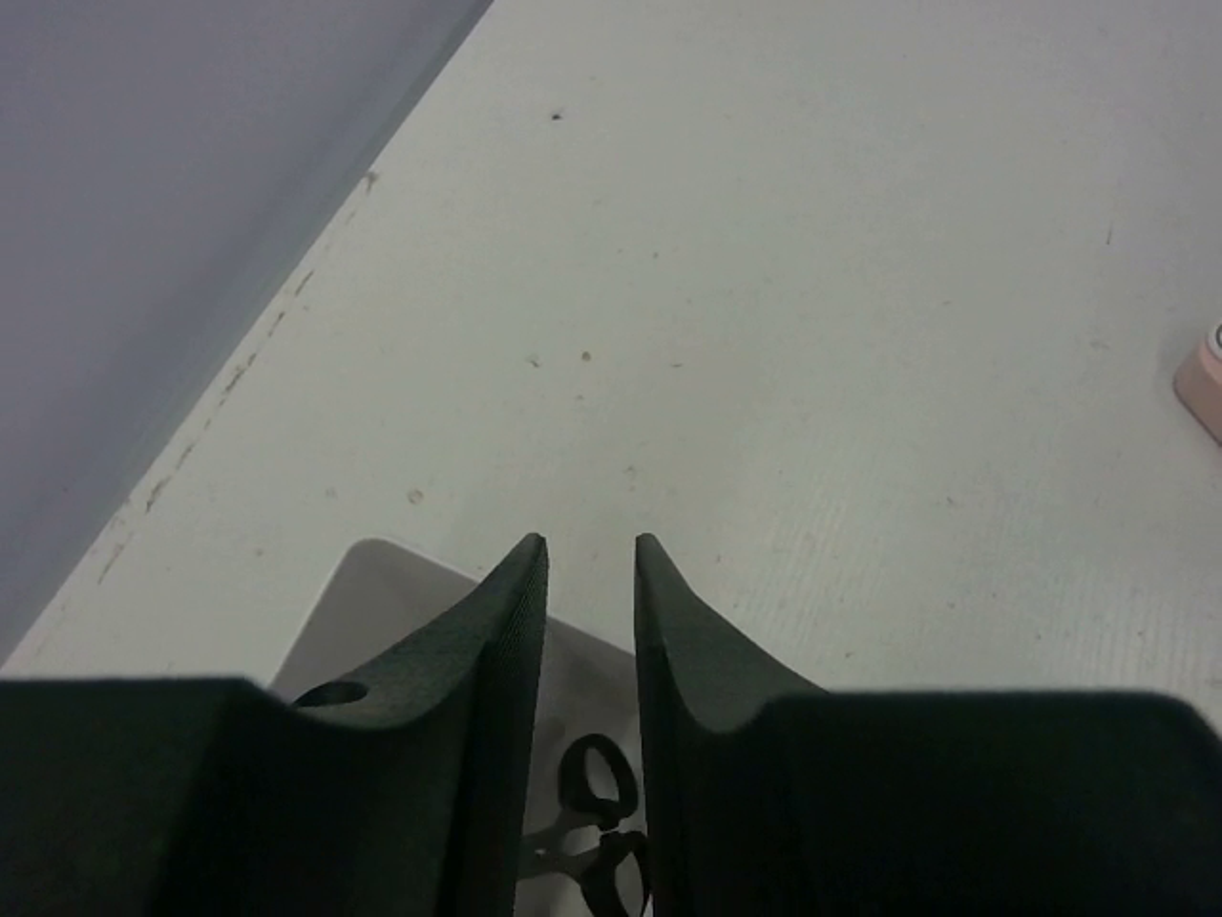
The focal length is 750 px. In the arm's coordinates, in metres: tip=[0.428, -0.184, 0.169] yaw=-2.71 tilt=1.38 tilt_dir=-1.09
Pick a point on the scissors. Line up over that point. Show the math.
Scissors: at (583, 810)
Spot straight below the gripper: (691, 737)
Offset right in the picture: about -0.037 m
Offset up in the picture: about -0.027 m
Picture right, in the arm's axes = (cos(yaw), sin(yaw)) = (cos(-2.71), sin(-2.71)) = (-0.908, -0.418)
Picture up, in the arm's axes = (-sin(yaw), cos(yaw)) = (0.418, -0.908)
Move = offset right * picture right + offset up * picture up = -0.037 * (-0.908, -0.418) + (-0.027) * (0.418, -0.908) = (0.022, 0.040) m
New position = tip + move = (0.428, -0.184) + (0.022, 0.040) = (0.450, -0.144) m
Distance to move = sqrt(0.022^2 + 0.040^2) = 0.046 m
Lined up already (within 0.02 m)? 0.046 >= 0.02, so no
